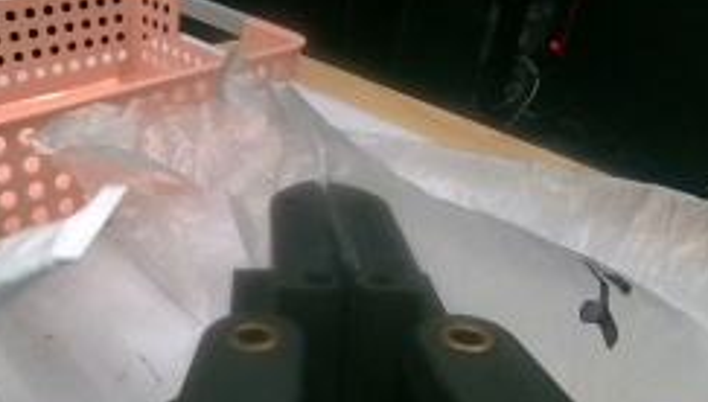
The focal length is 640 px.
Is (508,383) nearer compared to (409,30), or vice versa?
(508,383)

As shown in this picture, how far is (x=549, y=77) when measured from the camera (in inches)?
76.35

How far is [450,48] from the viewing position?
168.8 centimetres

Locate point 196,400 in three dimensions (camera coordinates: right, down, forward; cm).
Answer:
(-1.5, 1.9, 5.9)

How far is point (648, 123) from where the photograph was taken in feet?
5.675

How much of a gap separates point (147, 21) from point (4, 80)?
12.6 centimetres

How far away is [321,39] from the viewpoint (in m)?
1.523

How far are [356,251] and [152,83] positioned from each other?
0.903 ft

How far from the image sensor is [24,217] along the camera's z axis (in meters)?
0.306

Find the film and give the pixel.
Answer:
[240,115]

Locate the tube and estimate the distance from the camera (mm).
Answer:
(18, 263), 151 mm

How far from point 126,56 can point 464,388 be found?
532 millimetres

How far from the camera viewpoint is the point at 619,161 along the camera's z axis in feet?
5.846

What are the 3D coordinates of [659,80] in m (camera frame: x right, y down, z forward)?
(0.754, -0.301, 1.694)

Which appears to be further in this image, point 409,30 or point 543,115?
point 543,115

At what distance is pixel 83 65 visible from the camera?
0.506m

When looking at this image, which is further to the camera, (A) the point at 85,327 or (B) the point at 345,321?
(A) the point at 85,327

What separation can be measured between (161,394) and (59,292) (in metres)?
0.087

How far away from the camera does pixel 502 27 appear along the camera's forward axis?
1826 mm
